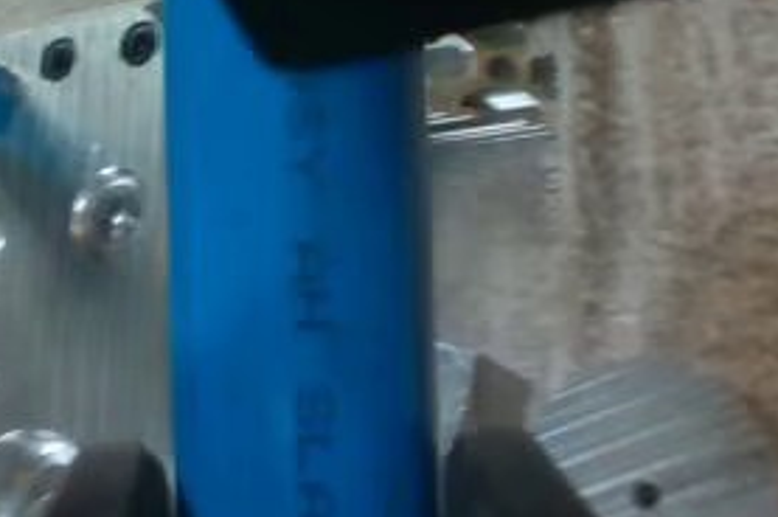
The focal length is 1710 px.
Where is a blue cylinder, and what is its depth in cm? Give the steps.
Position in the image: (299, 245)
Endpoints: (173, 307), (426, 299)
Size in pixels = sqrt((426 - 173)**2 + (307 - 299)**2) = 253 px
True size ~ 1.5 cm
Depth = focal length * true size / size in pixels = 1710 * 1.5 / 253 = 10.1 cm
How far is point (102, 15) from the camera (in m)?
0.376
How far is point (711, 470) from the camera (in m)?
0.303
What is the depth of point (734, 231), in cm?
34.4
